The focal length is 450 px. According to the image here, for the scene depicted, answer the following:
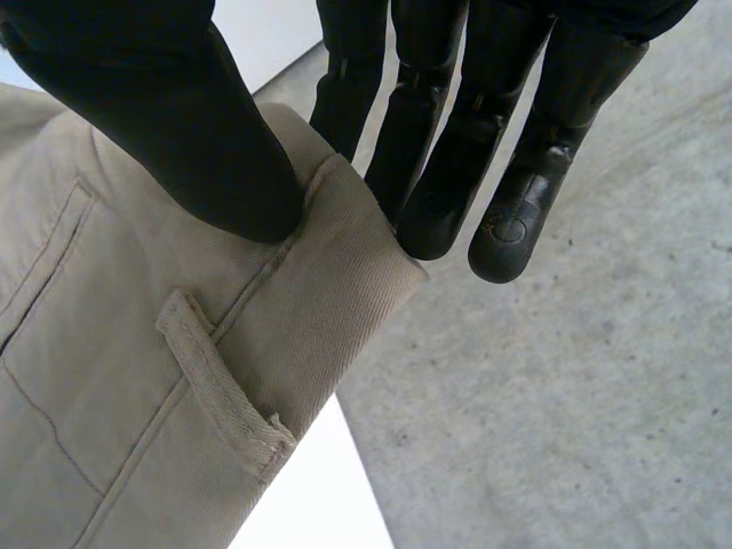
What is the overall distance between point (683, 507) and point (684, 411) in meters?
0.107

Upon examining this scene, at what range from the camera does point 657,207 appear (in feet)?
2.001

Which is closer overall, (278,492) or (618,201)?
(278,492)

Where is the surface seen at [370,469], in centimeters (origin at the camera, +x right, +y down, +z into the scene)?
(1.2, 29.9, 67.5)

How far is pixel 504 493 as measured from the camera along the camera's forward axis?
1.945 feet

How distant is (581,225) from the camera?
64.5cm

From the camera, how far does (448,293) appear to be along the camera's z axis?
700mm

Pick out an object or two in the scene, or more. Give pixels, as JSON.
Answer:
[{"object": "waistband", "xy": [332, 287]}]

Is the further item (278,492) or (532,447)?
(532,447)

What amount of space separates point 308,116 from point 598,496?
0.813 meters

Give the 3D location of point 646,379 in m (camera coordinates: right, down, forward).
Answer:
(0.358, 0.136, 0.562)

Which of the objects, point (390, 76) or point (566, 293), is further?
point (390, 76)

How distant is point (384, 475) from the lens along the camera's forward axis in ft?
2.181

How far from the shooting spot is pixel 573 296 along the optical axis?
2.046ft

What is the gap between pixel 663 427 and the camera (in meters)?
0.542

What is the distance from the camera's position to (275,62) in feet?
3.105

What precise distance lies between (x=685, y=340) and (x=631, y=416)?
0.382 ft

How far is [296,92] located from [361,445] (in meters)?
0.717
